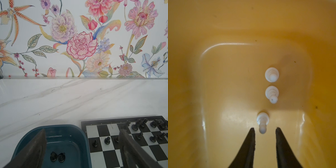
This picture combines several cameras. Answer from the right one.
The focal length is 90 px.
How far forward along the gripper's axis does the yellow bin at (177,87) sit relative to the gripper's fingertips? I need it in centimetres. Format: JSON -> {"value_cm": 2}
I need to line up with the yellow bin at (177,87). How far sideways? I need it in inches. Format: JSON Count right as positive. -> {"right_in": -3}
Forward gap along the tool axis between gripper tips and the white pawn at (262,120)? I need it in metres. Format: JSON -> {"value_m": 0.02}
